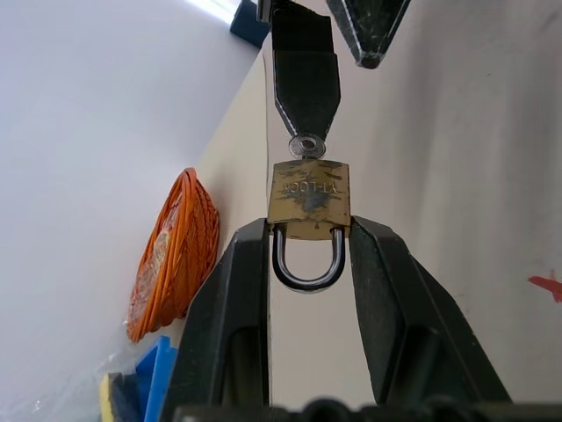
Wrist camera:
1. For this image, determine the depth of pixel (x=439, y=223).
183 mm
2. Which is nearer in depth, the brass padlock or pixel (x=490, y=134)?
the brass padlock
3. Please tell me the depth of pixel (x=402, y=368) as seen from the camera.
65 mm
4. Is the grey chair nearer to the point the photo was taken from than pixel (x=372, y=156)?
I can't find the grey chair in this picture.
